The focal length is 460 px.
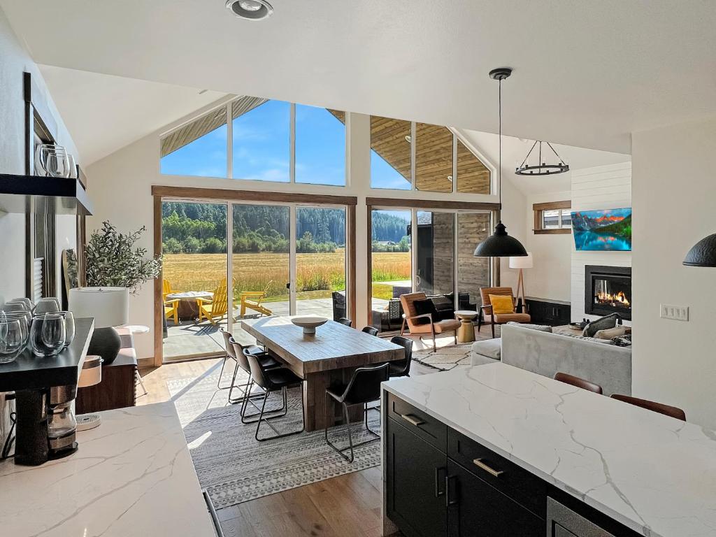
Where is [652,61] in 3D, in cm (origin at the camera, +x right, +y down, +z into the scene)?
(142, -100, 221)

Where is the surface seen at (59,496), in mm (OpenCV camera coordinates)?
(-837, 637, 1287)

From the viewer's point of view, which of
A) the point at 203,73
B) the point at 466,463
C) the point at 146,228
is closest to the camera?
the point at 466,463

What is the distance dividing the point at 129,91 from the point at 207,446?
2927mm

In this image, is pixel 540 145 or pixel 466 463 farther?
pixel 540 145

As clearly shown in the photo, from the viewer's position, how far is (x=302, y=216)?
7191mm

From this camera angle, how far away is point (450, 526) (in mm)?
1982

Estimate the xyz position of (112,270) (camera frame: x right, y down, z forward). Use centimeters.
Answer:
(-285, 3, 534)

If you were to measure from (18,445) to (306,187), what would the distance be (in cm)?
597

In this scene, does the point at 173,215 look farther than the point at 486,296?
No

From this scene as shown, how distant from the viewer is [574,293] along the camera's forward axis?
26.5ft

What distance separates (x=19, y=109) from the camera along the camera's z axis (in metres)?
1.88

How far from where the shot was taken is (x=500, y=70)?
7.72ft

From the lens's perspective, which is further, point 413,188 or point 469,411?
point 413,188

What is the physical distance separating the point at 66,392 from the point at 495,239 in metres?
2.55

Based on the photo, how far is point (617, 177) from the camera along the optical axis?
7.21 m

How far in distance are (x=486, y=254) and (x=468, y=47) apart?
4.71 ft

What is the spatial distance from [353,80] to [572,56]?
110 cm

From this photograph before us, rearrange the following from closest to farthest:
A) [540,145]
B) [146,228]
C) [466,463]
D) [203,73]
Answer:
[466,463]
[203,73]
[146,228]
[540,145]

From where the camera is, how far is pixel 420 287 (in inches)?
335

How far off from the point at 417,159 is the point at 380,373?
18.2ft

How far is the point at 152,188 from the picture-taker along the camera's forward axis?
20.2 ft

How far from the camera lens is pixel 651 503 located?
132 cm
